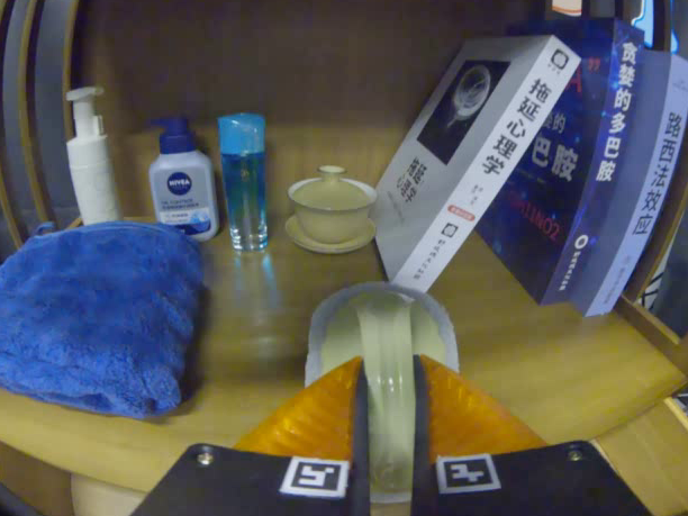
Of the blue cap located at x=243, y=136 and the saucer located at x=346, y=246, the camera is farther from the saucer.
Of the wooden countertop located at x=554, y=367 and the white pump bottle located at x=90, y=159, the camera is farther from the white pump bottle.
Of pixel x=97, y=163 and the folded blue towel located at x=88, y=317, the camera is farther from pixel x=97, y=163.
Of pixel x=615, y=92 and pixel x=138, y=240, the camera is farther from pixel x=138, y=240.
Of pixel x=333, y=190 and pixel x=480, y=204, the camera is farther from pixel x=333, y=190.
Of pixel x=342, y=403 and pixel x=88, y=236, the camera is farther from pixel x=88, y=236.
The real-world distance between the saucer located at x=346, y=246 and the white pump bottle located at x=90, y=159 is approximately 261 millimeters.
